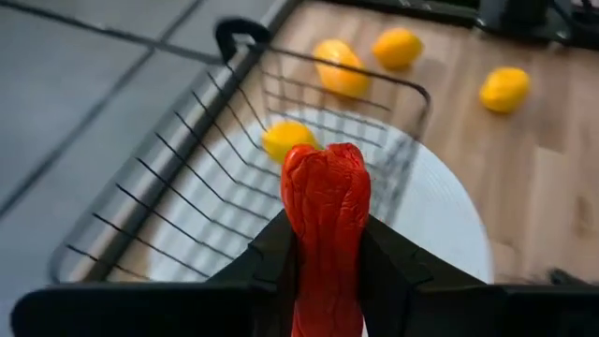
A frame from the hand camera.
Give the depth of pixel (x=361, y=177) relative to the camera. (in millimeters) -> ~81 mm
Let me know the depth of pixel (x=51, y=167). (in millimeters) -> ~1518 mm
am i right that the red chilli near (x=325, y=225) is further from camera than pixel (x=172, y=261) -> no
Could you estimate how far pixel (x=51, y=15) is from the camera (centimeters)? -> ~219.8 cm
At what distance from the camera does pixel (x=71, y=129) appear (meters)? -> ~1.631 m
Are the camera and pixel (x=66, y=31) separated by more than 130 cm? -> yes
